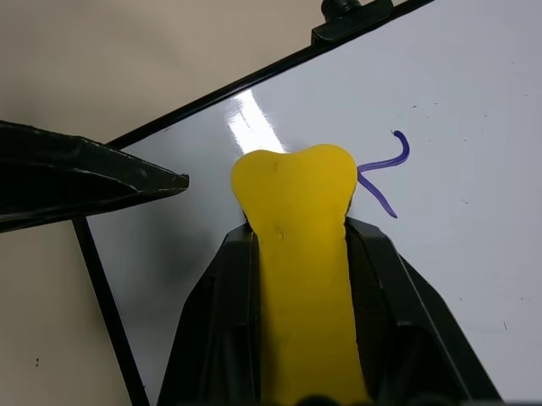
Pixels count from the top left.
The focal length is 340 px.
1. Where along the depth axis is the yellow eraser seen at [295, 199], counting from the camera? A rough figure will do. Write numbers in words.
Nine centimetres
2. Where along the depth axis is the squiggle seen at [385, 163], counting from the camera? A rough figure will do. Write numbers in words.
Eleven centimetres
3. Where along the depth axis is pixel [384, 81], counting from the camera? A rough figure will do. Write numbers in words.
Twelve centimetres
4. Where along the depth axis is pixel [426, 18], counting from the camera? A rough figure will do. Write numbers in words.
Twelve centimetres
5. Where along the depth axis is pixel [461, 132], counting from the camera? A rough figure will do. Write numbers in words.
Eleven centimetres
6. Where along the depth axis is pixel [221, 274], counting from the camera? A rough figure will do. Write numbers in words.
Seven centimetres
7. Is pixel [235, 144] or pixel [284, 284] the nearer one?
Pixel [284, 284]
